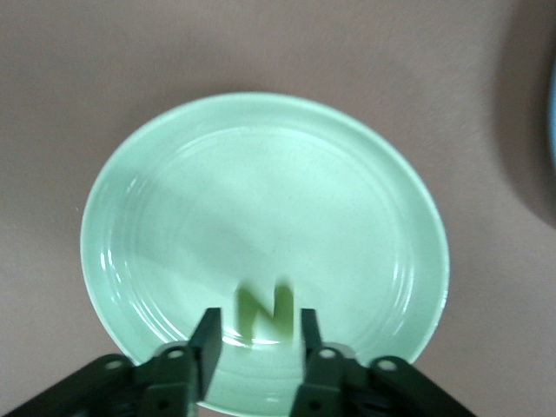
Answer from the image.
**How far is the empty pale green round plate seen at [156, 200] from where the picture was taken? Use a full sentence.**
Looking through the camera, the empty pale green round plate seen at [156, 200] is about 189 mm away.

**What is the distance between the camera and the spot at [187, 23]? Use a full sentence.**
Seen from the camera, the spot at [187, 23] lies at a depth of 165 mm.

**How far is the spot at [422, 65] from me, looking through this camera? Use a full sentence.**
In camera coordinates, the spot at [422, 65] has a depth of 162 mm.

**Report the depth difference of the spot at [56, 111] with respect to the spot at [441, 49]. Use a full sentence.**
Behind the spot at [441, 49], at a greater camera distance, sits the spot at [56, 111], by 27 mm.

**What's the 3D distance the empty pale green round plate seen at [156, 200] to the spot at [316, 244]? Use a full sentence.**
Taking depth into account, the empty pale green round plate seen at [156, 200] and the spot at [316, 244] are 94 mm apart.

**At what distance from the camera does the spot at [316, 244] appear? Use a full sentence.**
The spot at [316, 244] is at a depth of 193 mm.

